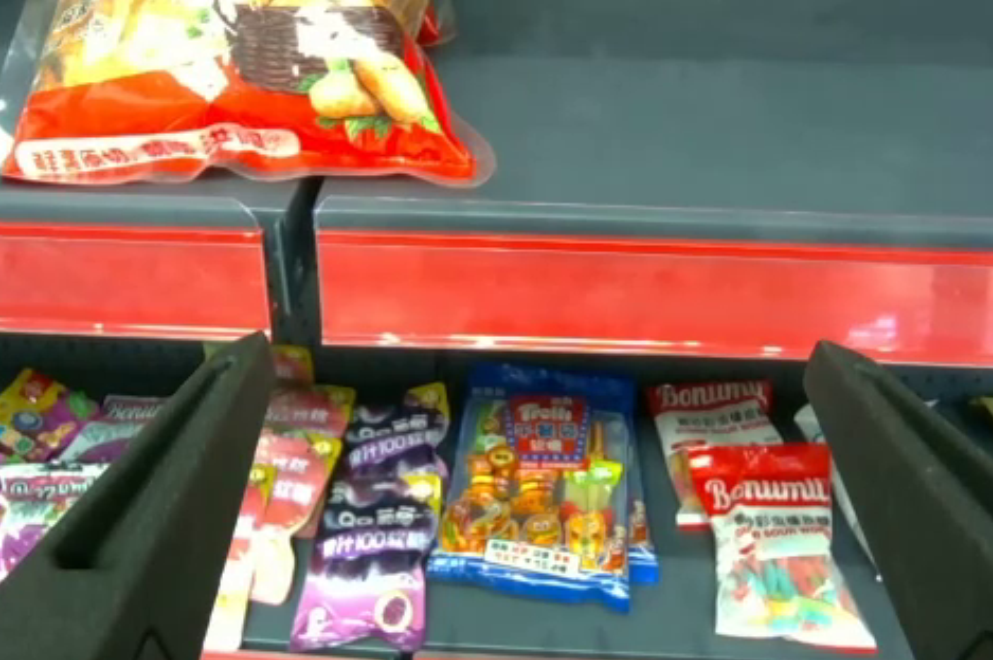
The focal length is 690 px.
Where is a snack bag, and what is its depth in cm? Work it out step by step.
Position in the image: (759, 483)
Edge pixels: (763, 447), (796, 639)
Size in pixels = sqrt((796 - 763)^2 + (639 - 447)^2) = 195 px
Real size ≈ 13.5 cm
Depth = focal length * real size / size in pixels = 690 * 13.5 / 195 = 47.8 cm
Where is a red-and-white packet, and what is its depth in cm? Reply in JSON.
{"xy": [708, 411], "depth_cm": 54.6}
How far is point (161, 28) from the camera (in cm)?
25.1
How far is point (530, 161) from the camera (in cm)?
26.7
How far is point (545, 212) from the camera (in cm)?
24.3
